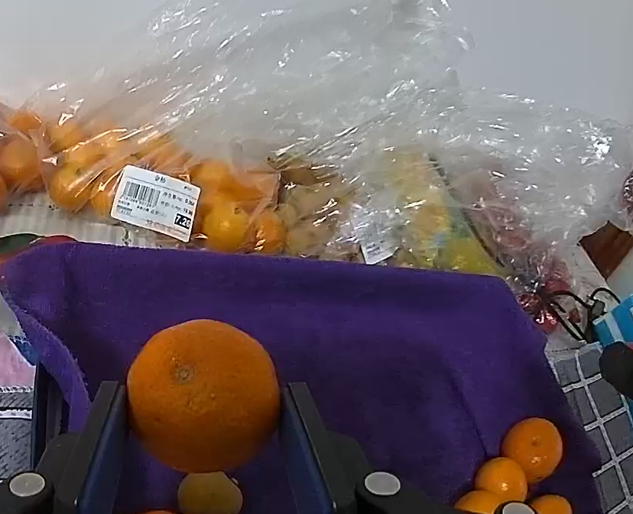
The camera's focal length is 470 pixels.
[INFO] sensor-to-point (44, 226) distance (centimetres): 27.1
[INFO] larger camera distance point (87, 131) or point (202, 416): point (87, 131)
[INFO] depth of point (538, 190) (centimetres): 34.9
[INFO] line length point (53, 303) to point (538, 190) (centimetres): 34.9
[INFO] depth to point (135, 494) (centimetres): 17.6
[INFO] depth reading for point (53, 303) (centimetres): 19.7
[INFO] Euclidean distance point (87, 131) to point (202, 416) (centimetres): 24.5
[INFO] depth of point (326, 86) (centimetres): 31.9
